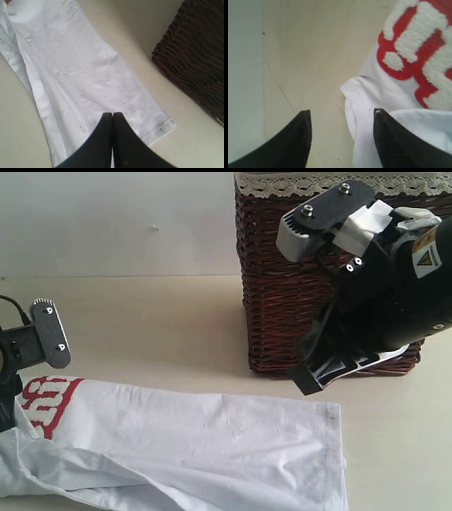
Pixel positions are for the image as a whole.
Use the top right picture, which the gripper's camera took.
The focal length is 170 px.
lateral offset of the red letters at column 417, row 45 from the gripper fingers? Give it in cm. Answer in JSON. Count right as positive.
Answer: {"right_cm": 5.7}
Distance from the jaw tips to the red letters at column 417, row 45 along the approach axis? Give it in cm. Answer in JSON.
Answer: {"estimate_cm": 3.1}
